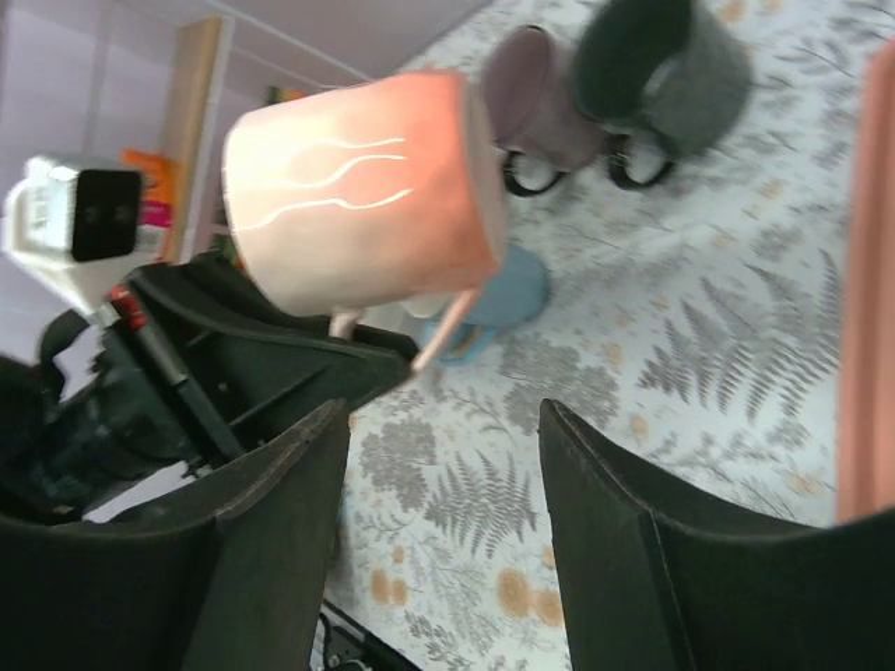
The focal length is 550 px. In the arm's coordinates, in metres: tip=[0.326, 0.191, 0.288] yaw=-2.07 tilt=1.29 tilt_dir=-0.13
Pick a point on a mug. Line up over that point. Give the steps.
Mug: at (365, 196)
Going straight down, the gripper lands at: (815, 445)
Gap right in the picture ≈ -0.031 m
Gap up in the picture ≈ 0.074 m
Picture right, in the arm's axes = (cos(yaw), sin(yaw)) = (cos(-2.07), sin(-2.07)) = (-0.479, -0.878)
Picture up, in the arm's axes = (-sin(yaw), cos(yaw)) = (0.878, -0.479)
Move = gap right × picture right + gap up × picture up = -0.031 × (-0.479, -0.878) + 0.074 × (0.878, -0.479) = (0.080, -0.008) m
Target = tip + move = (0.326, 0.191) + (0.080, -0.008) = (0.406, 0.183) m
Length of the move = √(0.080² + (-0.008)²) = 0.080 m
Lined up before moving (within 0.02 m)? 0.080 ≥ 0.02, so no
